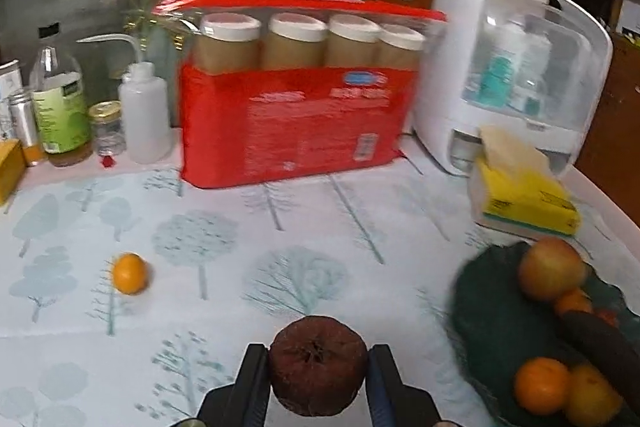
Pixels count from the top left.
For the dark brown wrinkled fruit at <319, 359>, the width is 2.7 cm.
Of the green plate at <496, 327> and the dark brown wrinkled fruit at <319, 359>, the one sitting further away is the green plate.
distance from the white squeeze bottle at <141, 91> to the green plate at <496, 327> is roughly 46.7 cm
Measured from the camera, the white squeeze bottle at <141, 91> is 41.5 cm away.
